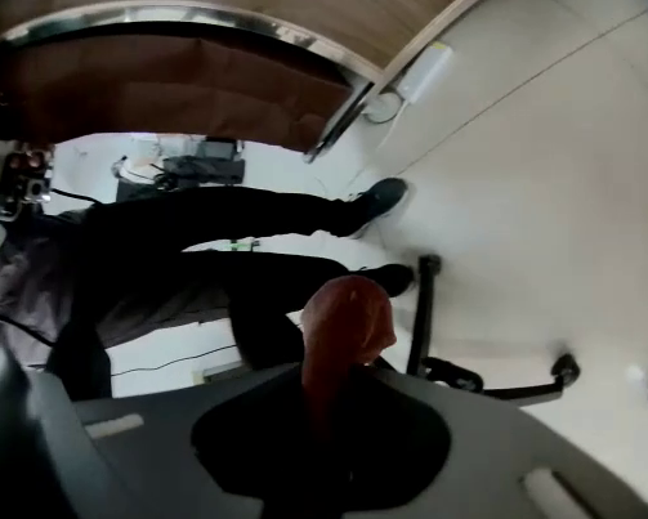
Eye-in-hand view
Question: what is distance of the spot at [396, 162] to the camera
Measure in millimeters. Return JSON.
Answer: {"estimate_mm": 547}

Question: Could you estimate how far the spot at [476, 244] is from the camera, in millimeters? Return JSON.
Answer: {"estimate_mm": 394}

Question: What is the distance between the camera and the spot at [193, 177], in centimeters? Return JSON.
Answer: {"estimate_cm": 195.6}

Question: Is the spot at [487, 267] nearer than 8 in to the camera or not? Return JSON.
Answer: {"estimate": false}

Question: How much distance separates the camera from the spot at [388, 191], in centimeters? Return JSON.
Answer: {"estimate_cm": 53.8}

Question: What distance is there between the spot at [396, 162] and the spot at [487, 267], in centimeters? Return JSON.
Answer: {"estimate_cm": 39.4}

